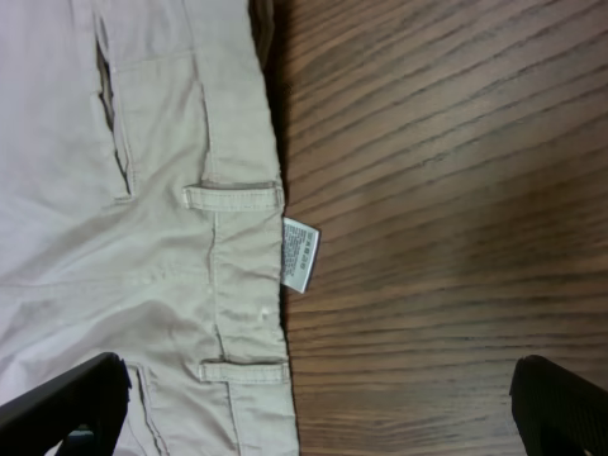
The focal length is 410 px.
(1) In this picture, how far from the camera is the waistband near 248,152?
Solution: About 214 mm
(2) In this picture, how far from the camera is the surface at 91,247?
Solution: About 276 mm
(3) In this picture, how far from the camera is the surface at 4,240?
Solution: About 324 mm
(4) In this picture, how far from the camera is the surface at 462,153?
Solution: About 180 mm
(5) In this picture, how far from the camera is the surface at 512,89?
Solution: About 167 mm
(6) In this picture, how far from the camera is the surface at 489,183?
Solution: About 177 mm
